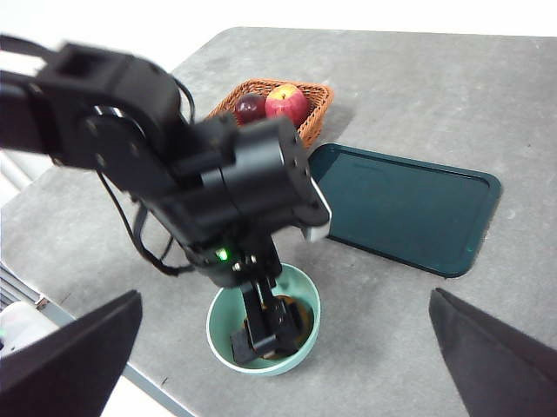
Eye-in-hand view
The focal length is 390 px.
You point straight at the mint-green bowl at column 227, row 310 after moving 2 in to the left and 7 in down.
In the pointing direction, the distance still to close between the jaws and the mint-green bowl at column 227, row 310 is 10 in.
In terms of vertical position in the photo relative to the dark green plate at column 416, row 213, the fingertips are further down.
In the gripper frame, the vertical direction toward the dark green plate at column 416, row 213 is down.
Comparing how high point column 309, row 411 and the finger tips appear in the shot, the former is lower.
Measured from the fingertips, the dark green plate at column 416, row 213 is 16 in away.
